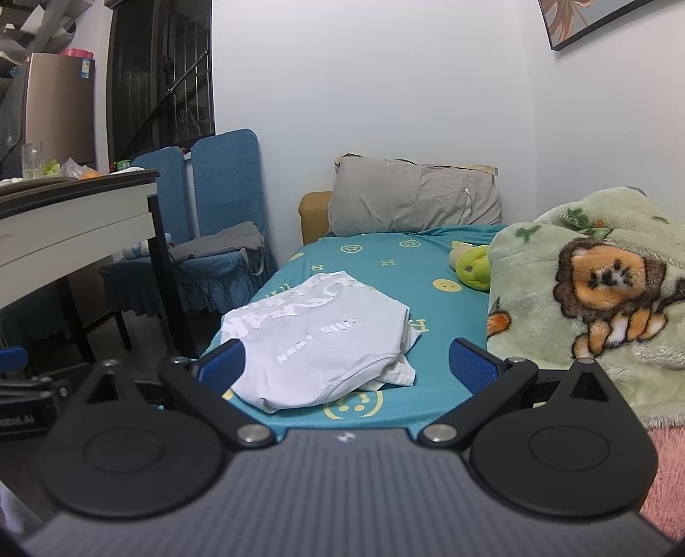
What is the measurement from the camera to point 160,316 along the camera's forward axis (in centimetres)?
157.9

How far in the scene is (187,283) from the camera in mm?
1111

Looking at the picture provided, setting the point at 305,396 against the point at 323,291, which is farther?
the point at 323,291

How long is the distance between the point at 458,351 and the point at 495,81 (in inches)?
58.98

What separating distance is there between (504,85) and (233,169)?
132.5cm

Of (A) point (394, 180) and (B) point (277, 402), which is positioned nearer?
(B) point (277, 402)

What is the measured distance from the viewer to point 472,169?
1.195 meters

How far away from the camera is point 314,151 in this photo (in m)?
1.355

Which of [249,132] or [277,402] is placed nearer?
[277,402]

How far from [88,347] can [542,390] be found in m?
1.741

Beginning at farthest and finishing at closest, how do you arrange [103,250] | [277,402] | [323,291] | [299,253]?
[299,253], [103,250], [323,291], [277,402]

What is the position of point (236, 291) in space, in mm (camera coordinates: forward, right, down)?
(1124, -411, 93)

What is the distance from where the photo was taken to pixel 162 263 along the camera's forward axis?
0.836 meters

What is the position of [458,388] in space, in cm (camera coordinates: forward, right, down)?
(37.1, 14.2, 15.8)

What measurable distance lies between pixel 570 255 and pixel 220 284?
1.093 meters

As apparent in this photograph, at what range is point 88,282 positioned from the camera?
1393 millimetres

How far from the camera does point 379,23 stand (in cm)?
114.3

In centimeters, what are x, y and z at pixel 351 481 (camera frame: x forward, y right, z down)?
(4.3, 0.0, 3.5)

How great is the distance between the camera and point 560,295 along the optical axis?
0.329 m

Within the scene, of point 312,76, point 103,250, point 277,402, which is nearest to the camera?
point 277,402

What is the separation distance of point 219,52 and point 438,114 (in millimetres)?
1124

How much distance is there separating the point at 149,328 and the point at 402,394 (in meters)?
1.612

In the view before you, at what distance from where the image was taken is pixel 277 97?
130.0cm
